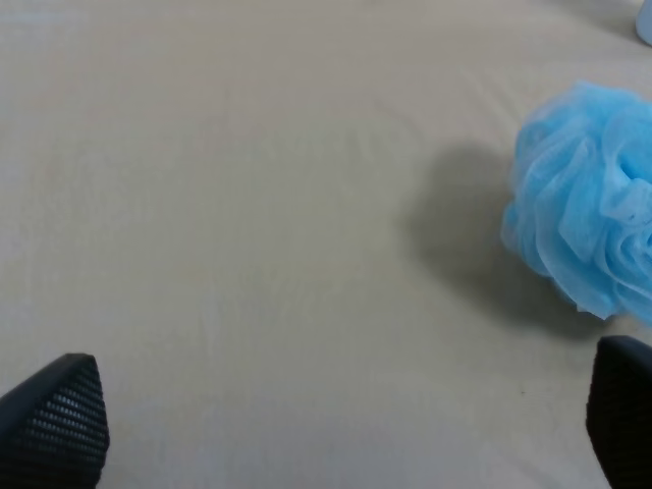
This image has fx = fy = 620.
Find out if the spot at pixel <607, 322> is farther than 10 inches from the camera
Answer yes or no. yes
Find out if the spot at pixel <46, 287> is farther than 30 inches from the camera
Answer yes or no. no
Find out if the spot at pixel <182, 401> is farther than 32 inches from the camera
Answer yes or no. no
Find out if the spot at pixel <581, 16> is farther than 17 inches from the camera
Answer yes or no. yes
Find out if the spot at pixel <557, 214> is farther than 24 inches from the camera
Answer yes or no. no
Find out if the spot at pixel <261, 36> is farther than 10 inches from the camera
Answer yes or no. yes
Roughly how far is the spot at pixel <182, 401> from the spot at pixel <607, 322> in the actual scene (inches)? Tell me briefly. Close to 10.5 inches.
